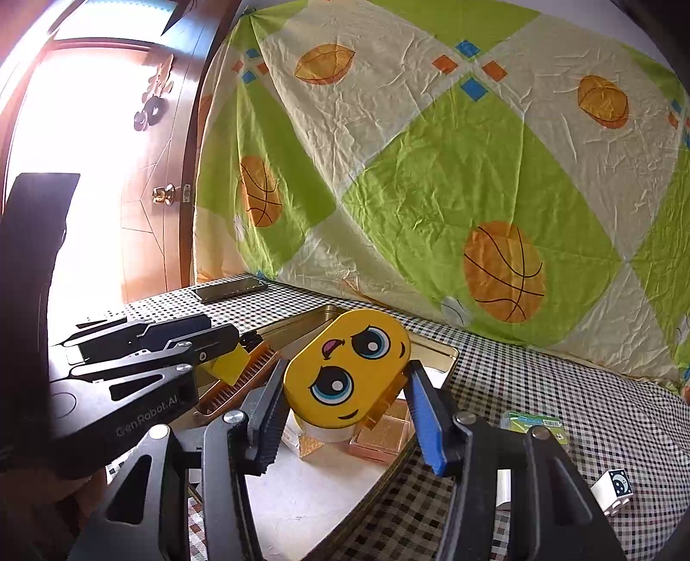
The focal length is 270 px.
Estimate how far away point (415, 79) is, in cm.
33.6
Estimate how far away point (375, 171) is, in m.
0.415
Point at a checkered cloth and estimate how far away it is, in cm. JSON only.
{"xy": [401, 522], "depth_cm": 12.9}
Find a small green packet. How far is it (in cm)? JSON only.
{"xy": [516, 421], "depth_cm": 20.1}
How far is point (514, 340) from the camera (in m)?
0.398
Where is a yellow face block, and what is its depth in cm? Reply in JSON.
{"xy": [343, 380], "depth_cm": 10.0}
